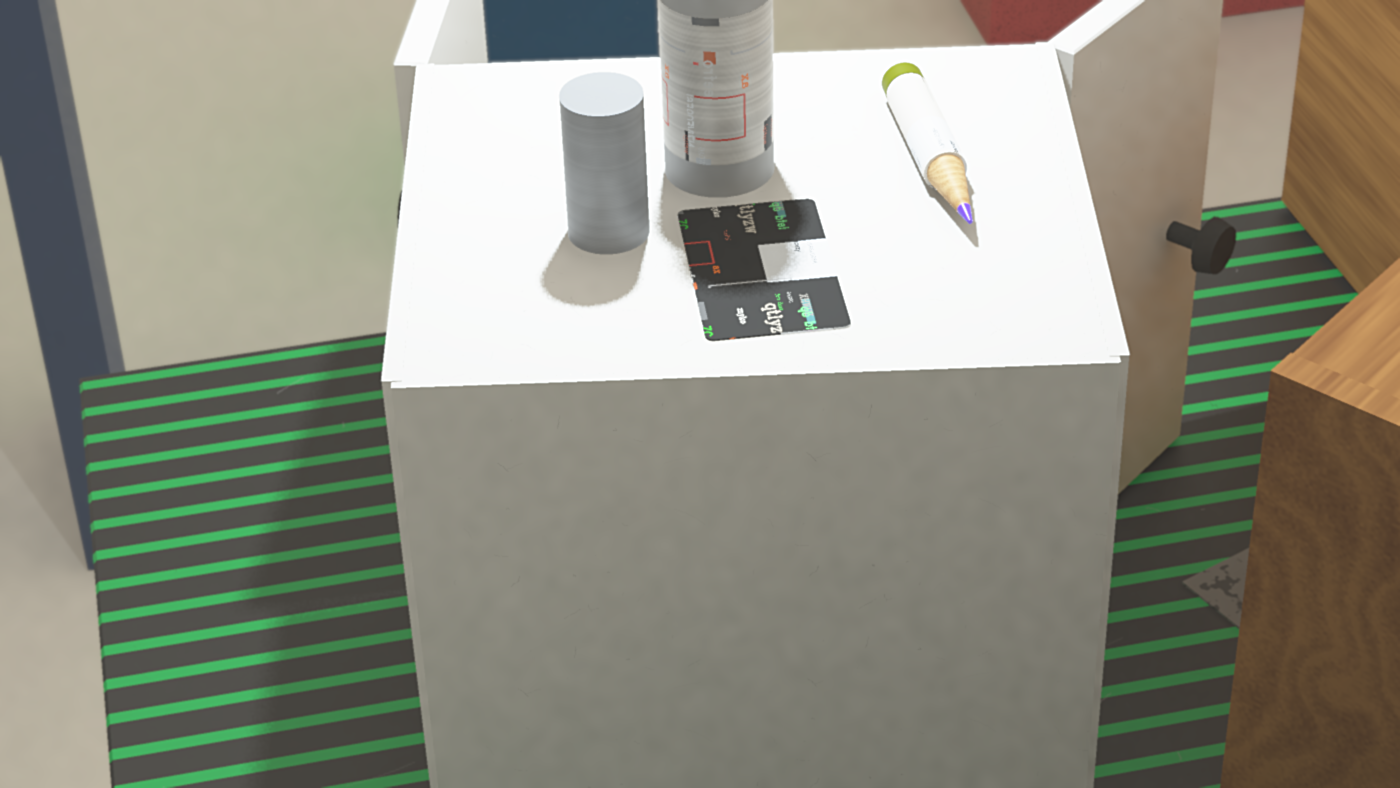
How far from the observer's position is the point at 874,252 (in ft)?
3.46

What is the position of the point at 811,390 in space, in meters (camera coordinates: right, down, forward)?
(0.040, -0.001, 1.002)

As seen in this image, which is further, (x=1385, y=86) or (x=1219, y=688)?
(x=1385, y=86)

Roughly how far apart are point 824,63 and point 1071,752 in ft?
0.99

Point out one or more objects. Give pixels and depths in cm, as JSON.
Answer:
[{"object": "cylinder", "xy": [605, 162], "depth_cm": 103.4}, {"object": "marker", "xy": [928, 134], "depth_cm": 108.9}]

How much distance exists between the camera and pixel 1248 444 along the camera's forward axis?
1418 mm

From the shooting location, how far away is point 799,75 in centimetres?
116.0

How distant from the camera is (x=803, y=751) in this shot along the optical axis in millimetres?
1111

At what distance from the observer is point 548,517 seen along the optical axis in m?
1.03

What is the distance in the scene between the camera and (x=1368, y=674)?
3.503 feet

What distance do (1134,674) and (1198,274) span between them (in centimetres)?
32.7

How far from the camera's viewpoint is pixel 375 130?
3.29 meters

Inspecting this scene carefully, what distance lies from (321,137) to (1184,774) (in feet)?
7.22

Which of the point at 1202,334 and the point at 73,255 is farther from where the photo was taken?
the point at 73,255

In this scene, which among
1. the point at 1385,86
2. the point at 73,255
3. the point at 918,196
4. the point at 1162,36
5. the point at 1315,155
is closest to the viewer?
the point at 918,196

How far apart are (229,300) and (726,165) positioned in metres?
2.01

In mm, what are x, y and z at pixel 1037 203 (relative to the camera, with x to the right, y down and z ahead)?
(130, -74, 1079)

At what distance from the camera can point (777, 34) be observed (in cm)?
344.1
